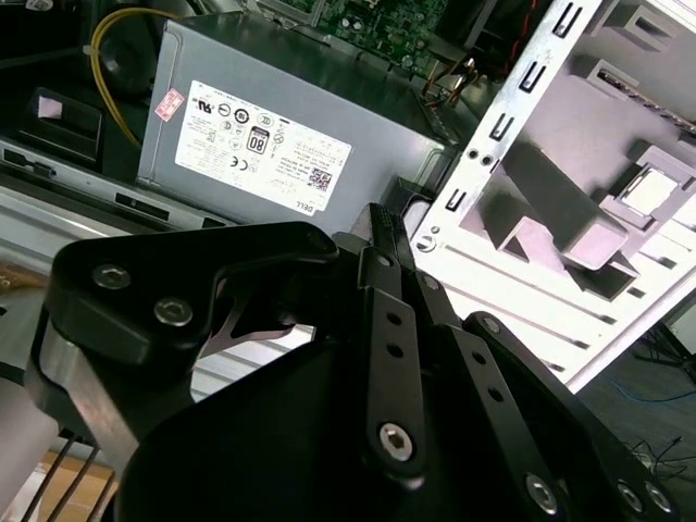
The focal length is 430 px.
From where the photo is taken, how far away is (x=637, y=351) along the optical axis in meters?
1.638

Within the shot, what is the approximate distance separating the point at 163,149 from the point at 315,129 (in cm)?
7.5

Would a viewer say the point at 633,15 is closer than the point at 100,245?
No

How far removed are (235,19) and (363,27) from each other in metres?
0.098

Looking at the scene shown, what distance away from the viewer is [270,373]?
0.077m

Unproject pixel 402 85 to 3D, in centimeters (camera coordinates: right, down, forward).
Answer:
(4.1, -12.6, 31.3)

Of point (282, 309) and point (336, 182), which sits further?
point (336, 182)

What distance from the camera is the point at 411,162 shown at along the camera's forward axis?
207 millimetres

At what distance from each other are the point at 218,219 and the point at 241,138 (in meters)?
0.043

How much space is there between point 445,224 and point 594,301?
0.316 m

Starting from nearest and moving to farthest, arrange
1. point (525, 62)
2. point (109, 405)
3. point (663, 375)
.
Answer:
point (109, 405)
point (525, 62)
point (663, 375)

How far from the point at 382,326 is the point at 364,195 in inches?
5.39

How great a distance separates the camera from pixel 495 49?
7.17 inches

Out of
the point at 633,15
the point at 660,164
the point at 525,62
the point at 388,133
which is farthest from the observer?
the point at 660,164

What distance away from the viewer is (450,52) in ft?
0.894

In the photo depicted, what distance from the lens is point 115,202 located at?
21.5cm

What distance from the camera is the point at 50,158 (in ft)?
0.672

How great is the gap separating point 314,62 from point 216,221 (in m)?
0.107

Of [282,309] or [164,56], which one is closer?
[282,309]

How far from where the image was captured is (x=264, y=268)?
100 mm

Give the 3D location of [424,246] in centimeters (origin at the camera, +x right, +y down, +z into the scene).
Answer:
(3.9, -0.6, 21.6)

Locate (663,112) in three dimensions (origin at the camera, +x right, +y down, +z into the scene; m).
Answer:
(0.233, -0.107, 0.313)

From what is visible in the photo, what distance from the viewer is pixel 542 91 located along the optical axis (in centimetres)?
17.4
